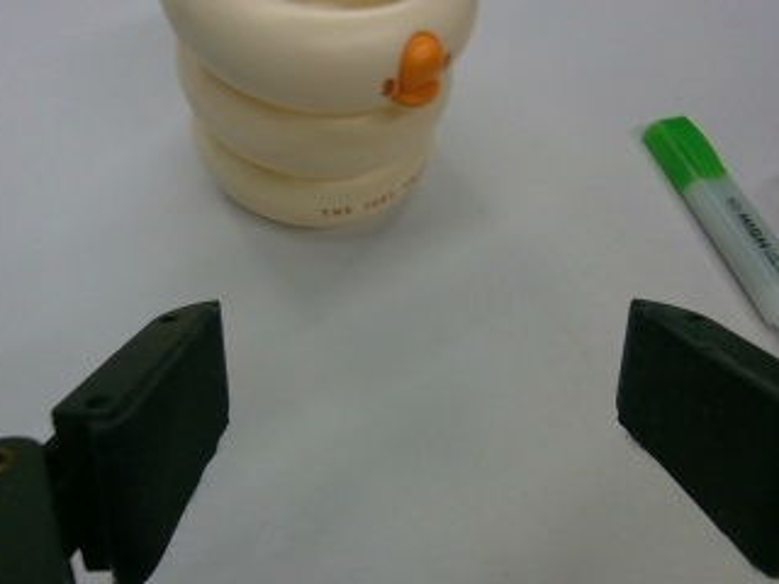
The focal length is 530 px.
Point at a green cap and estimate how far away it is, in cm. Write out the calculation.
Location: (673, 139)
Edge pixels: (662, 120), (701, 179)
Size in the image = √((701 − 662)² + (179 − 120)²) = 71 px
True size ≈ 3.7 cm
Depth = focal length × true size ÷ size in the image = 530 × 3.7 ÷ 71 = 27.6 cm
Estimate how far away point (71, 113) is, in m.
0.237
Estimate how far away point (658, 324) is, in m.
0.086
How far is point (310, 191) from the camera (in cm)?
19.8
